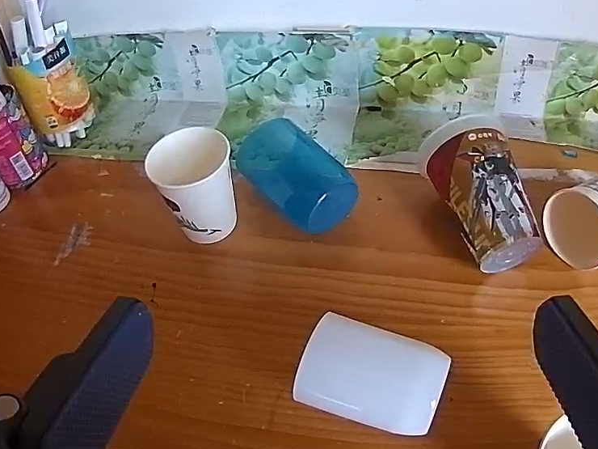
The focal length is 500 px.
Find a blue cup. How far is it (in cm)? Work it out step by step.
Position in the image: (289, 168)
Edges: (251, 131), (342, 218)
Apparent span = √((342 − 251)² + (218 − 131)²) = 126 px
True span ≈ 11.3 cm
Depth = focal length × true span ÷ apparent span = 500 × 11.3 ÷ 126 = 44.8 cm
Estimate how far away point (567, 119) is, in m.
0.526
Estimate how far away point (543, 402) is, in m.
0.308
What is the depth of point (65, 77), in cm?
48.6
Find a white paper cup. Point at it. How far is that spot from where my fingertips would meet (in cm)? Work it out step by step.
Where the fingertips would meet: pixel (337, 294), depth ≈ 13.1 cm
White paper cup: pixel (186, 165), depth ≈ 40.7 cm
Ahead = object depth − fingertip depth = 40.7 − 13.1 = 27.6 cm
Right of the fingertips ≈ -12.9 cm
Down from the fingertips ≈ -3.4 cm
Total distance = √(ahead² + right² + down²) = √(27.6² + (-12.9)² + (-3.4)²) = 30.7 cm
